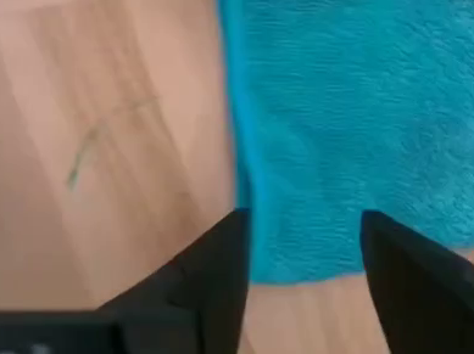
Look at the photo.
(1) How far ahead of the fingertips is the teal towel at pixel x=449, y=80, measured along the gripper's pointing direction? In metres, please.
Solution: The teal towel at pixel x=449, y=80 is 0.108 metres ahead.
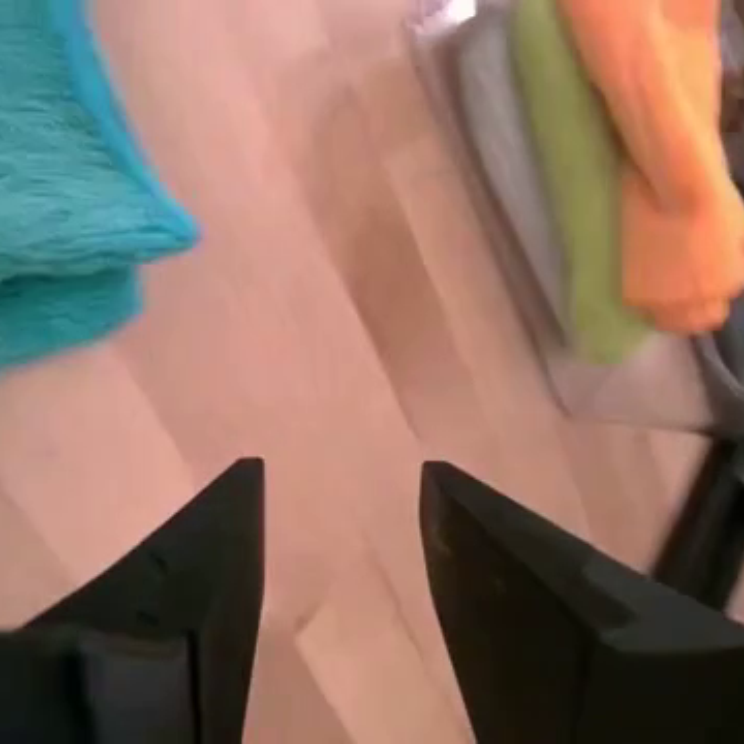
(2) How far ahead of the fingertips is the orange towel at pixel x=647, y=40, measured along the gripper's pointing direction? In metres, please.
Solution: The orange towel at pixel x=647, y=40 is 0.192 metres ahead.
